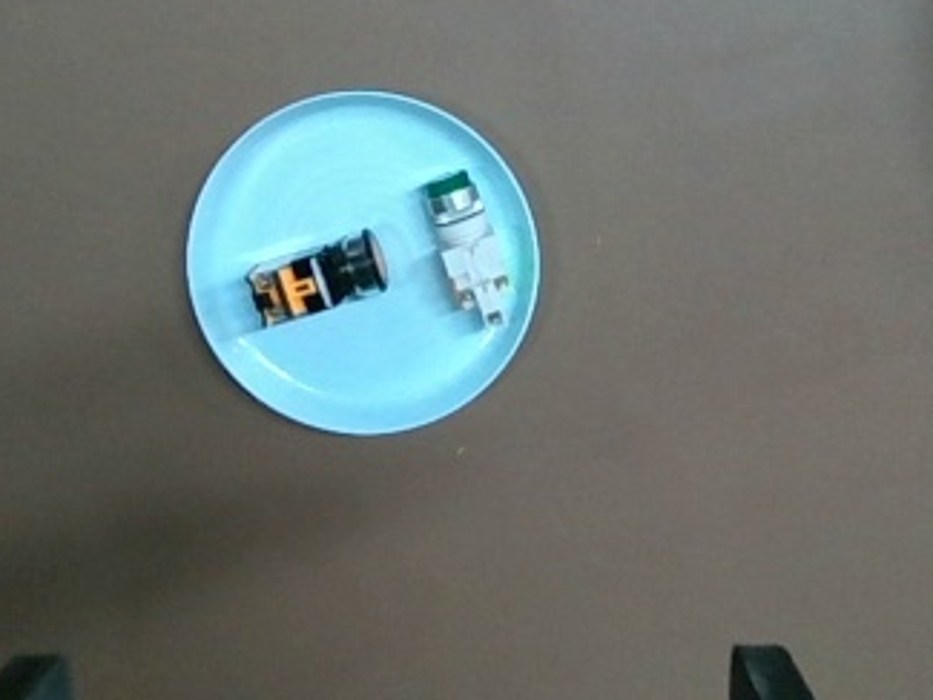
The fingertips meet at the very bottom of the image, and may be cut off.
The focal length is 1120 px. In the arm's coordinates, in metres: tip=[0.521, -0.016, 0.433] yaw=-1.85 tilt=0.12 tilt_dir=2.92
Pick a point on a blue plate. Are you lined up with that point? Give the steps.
Blue plate: at (334, 167)
Where the gripper would land: (454, 209)
Offset right in the picture: about -0.064 m
Offset up in the picture: about 0.019 m
Picture right, in the arm's axes = (cos(yaw), sin(yaw)) = (cos(-1.85), sin(-1.85)) = (-0.276, -0.961)
Picture up, in the arm's axes = (-sin(yaw), cos(yaw)) = (0.961, -0.276)
Move = offset right * picture right + offset up * picture up = -0.064 * (-0.276, -0.961) + 0.019 * (0.961, -0.276) = (0.036, 0.056) m
Target = tip + move = (0.521, -0.016) + (0.036, 0.056) = (0.557, 0.040) m
Distance to move = sqrt(0.036^2 + 0.056^2) = 0.067 m
Lined up (within 0.02 m)? 0.067 >= 0.02, so no
